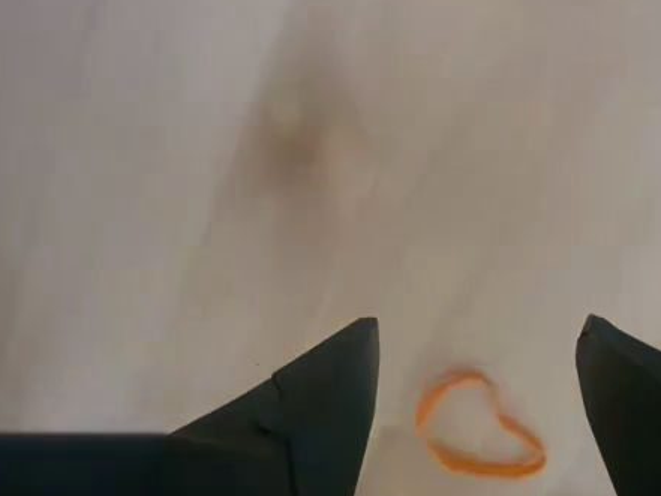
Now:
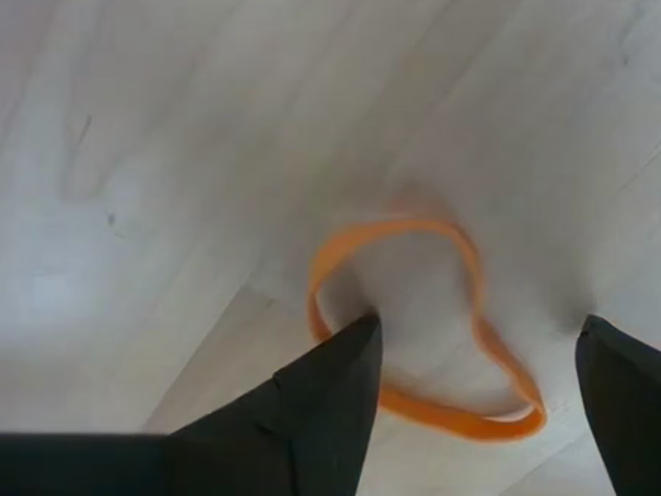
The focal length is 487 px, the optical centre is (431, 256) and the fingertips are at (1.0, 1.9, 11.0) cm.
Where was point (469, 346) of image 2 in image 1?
[497, 430]
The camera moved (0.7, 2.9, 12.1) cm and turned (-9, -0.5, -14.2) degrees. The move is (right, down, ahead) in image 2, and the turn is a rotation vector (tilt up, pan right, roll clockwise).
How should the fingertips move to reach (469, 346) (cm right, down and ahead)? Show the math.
In image 1: (497, 430)
Lens distortion: small
Corrected for the turn = (497, 430) rotated by (9, 0.5, 14.2) degrees = (465, 359)
Disparity in y = 359 - 346 = 13 px
Pixels from centre = 359 - 256 = 103 px
Depth = (focal length * move down - pixels from centre * move ahead) / disparity = (487 * 2.9 - 103 * 12.1) / 13 = (1412.3 - 1246.3) / 13 = 166 / 13 = 12.8 cm
Right of the camera = (x - centre x) * depth / focal length = (469 - 431) * 12.8 / 487 = 1.0 cm
Down from the camera = (y - centre y) * depth / focal length = (346 - 256) * 12.8 / 487 = 2.4 cm
Offset = (right, down, depth) - fingertips = (1.0, 2.4, 12.8) - (1.0, 1.9, 11.0) = (0.0, 0.5, 1.8) cm
Between the fingers? maybe
